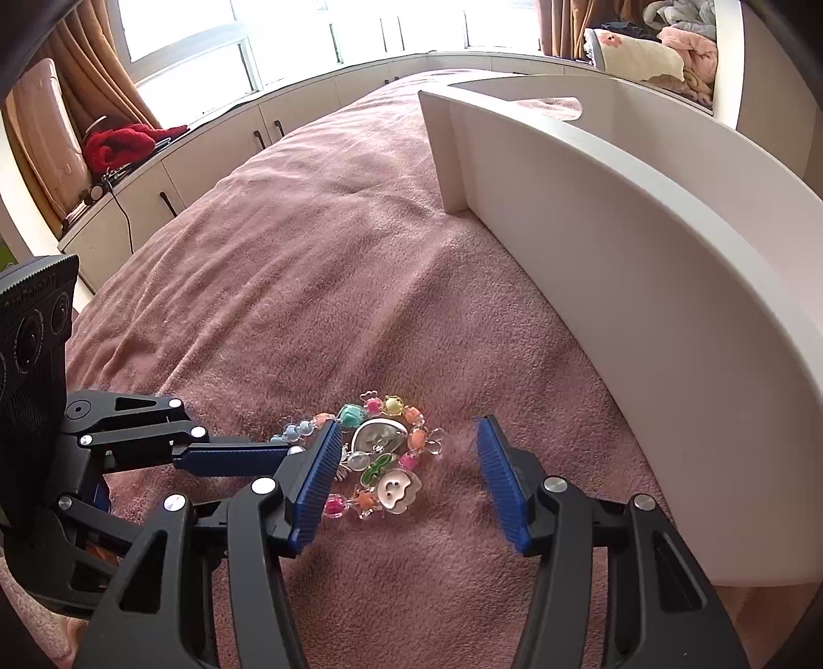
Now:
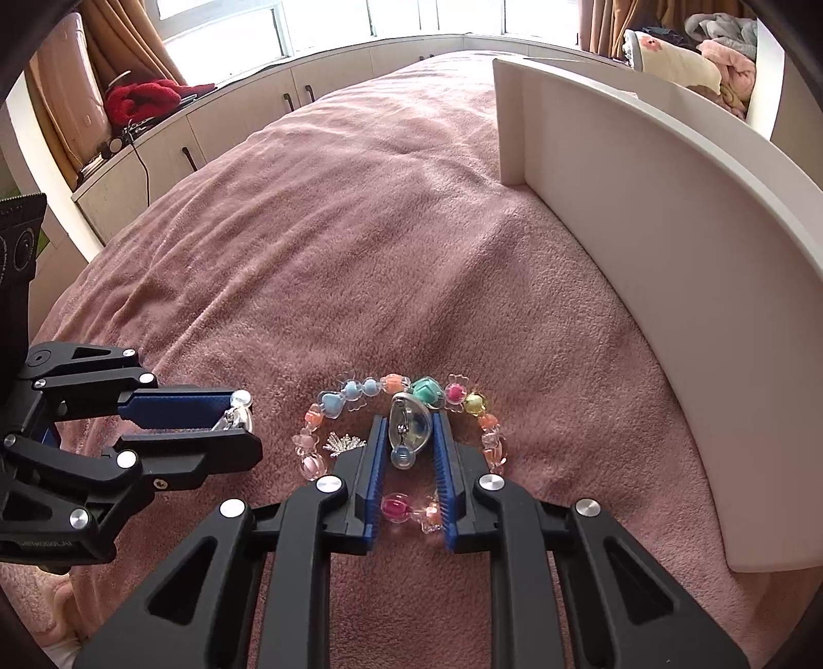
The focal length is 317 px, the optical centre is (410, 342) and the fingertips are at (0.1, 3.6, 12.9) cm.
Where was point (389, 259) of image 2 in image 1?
[332, 305]
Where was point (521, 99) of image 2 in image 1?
[452, 129]
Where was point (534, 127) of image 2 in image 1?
[466, 155]
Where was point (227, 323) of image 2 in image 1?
[199, 373]
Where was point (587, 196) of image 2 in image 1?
[516, 219]
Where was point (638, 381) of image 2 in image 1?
[577, 400]
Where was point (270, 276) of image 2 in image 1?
[232, 328]
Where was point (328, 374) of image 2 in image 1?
[285, 421]
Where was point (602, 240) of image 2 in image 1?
[535, 260]
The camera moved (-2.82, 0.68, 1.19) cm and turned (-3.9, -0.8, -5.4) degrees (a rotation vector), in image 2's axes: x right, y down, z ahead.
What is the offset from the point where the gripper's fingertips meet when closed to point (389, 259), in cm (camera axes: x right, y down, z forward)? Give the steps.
In image 1: (332, 305)
Lens distortion: small
Corrected for the turn = (332, 305) rotated by (3.9, 0.8, 5.4) degrees = (341, 276)
Disparity in x = 341 − 389 = -48 px
Pixels from centre = 341 − 410 = -69 px
Depth = (focal length × move right − pixels from centre × move ahead) ÷ disparity = (317 × (-2.82) − (-69) × 1.19) ÷ (-48) = (-893.94 − (-82.11)) ÷ (-48) = -811.83 ÷ (-48) = 16.9 cm
Right of the camera = (x − centre x) × depth ÷ focal length = (389 − 410) × 16.9 ÷ 317 = -1.1 cm
Down from the camera = (y − centre y) × depth ÷ focal length = (259 − 342) × 16.9 ÷ 317 = -4.4 cm
From the fingertips = (right, down, depth) − fingertips = (-1.1, -4.4, 16.9) − (0.1, 3.6, 12.9) = (-1.2, -8.0, 4.0) cm
Between the fingers? no
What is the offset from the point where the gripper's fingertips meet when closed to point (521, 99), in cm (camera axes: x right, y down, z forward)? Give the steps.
In image 1: (452, 129)
Lens distortion: too large to triangulate
Depth by eye ≈ 14.5 cm
Right of the camera ≈ 6.9 cm
Down from the camera ≈ -15.1 cm
From the fingertips = (right, down, depth) − fingertips = (6.9, -15.1, 14.5) − (0.1, 3.6, 12.9) = (6.8, -18.7, 1.6) cm
Between the fingers? no
